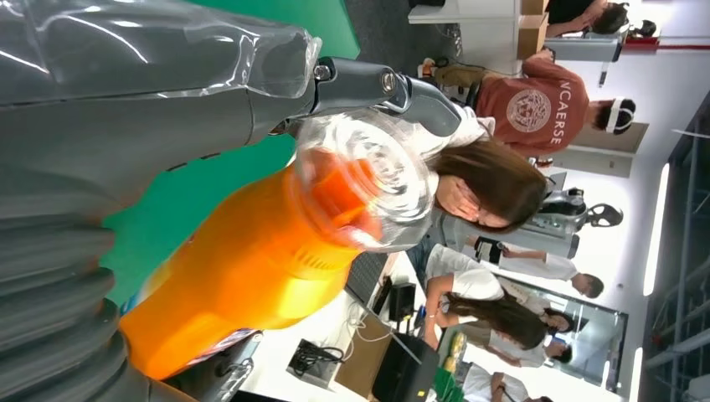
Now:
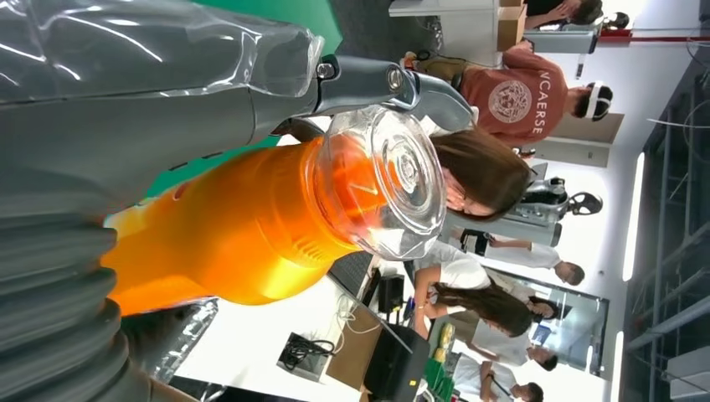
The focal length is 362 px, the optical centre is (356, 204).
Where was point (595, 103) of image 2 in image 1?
[617, 113]
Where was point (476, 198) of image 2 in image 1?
[491, 209]
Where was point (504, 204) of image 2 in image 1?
[520, 216]
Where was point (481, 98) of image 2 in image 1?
[498, 107]
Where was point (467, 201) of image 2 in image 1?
[482, 212]
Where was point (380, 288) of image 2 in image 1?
[391, 296]
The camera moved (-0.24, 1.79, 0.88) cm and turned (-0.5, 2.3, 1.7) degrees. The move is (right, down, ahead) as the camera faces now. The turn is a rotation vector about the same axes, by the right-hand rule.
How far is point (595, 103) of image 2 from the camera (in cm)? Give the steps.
Same point in image 1: (617, 113)
Lens distortion: small
Without the rotation = (617, 113) rotated by (0.5, -2.3, -1.7) degrees = (593, 105)
Shift in x = 593 - 595 = -2 px, too small to triangulate
Depth: about 193.4 cm
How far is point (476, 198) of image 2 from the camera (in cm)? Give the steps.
Same point in image 1: (491, 209)
Lens distortion: small
Without the rotation = (491, 209) rotated by (0.5, -2.3, -1.7) degrees = (475, 202)
Shift in y = 202 - 198 = 4 px, too small to triangulate
Depth: about 95.7 cm
